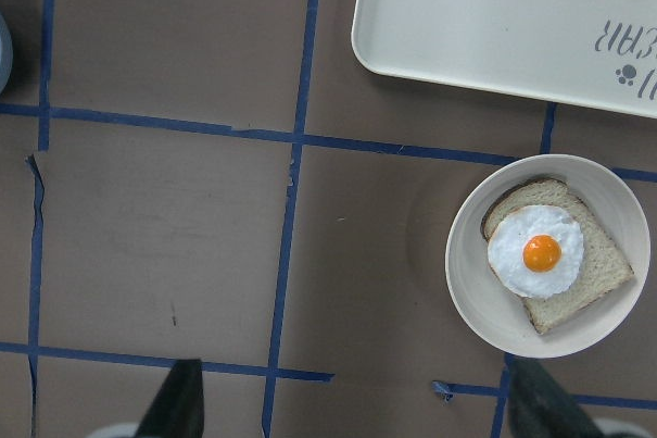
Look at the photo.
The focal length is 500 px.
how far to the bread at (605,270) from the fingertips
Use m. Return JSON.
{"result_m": 0.424}
